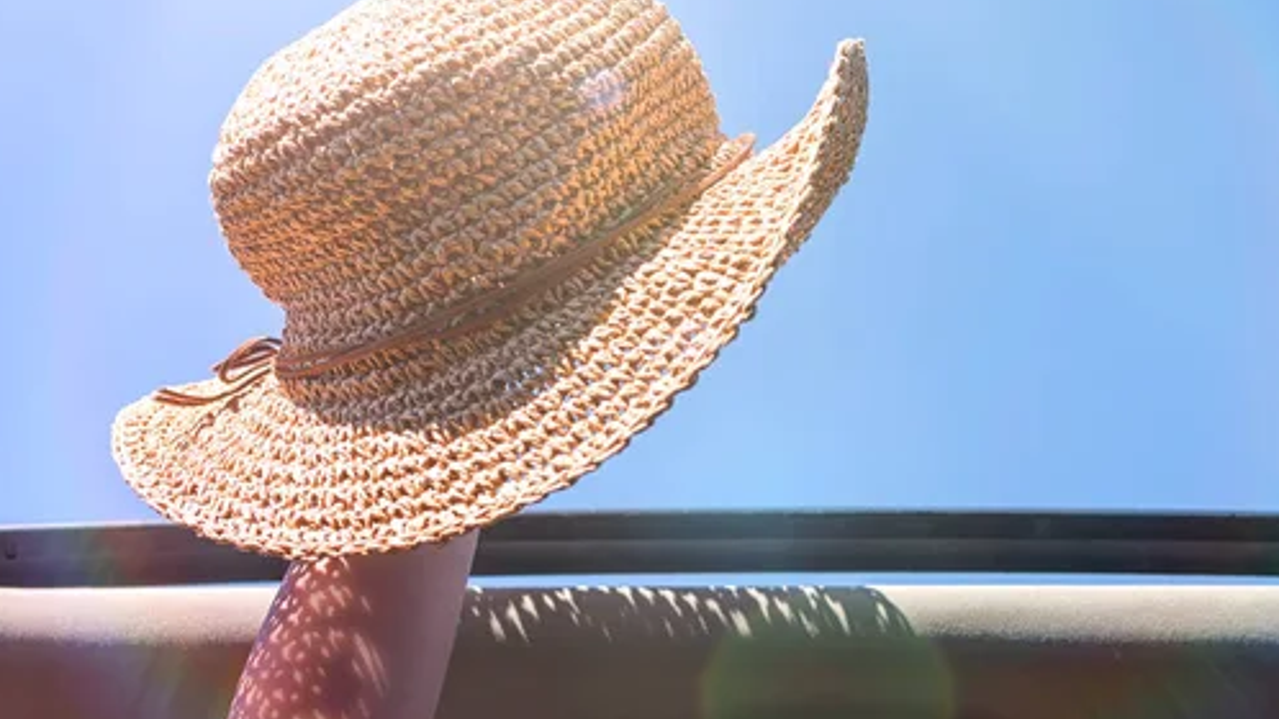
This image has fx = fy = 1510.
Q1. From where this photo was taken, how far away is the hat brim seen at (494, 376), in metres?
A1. Its depth is about 0.575m.

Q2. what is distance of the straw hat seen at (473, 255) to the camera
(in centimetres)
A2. Depth: 57.9cm.

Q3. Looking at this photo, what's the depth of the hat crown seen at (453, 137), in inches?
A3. That's 22.6in.

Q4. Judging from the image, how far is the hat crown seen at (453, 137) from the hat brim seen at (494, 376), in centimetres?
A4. About 9.2cm, straight-line.

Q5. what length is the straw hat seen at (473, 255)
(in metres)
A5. It comes to about 0.327m.

